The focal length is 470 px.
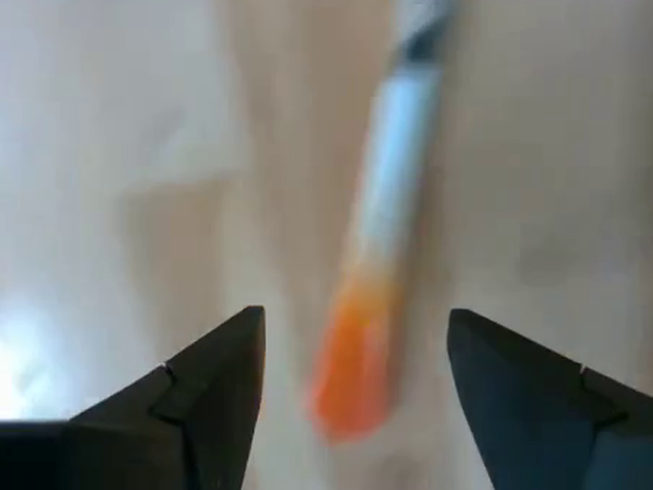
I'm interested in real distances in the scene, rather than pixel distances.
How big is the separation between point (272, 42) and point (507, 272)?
8.2cm

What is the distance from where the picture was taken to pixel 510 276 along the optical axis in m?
0.123

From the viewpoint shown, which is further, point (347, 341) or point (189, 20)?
point (347, 341)

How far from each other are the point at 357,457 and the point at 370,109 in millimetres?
106

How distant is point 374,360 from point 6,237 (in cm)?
11.4

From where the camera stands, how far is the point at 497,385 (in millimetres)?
83

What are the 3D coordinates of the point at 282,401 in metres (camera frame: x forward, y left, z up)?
(0.143, 0.014, -0.048)

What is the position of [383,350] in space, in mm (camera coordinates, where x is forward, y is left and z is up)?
(134, -16, -30)

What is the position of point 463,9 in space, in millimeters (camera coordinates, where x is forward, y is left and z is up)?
(104, -30, 52)

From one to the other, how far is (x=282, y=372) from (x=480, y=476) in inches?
2.74

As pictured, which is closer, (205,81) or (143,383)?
(143,383)

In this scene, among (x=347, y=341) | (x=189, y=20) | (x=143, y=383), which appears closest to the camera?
(x=143, y=383)

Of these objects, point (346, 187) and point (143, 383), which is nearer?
point (143, 383)

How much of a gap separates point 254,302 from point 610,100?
102 mm

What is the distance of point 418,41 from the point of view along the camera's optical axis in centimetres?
10.7

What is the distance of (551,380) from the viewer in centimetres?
7.0

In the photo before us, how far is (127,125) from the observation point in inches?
4.75

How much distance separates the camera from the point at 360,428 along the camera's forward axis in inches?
5.65

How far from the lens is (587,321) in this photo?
125mm

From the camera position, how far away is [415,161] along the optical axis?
11.6 cm

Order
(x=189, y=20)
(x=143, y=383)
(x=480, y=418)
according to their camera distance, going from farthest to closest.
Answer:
(x=189, y=20)
(x=480, y=418)
(x=143, y=383)

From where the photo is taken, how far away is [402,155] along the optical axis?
116 mm

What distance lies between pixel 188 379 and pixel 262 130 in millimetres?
69
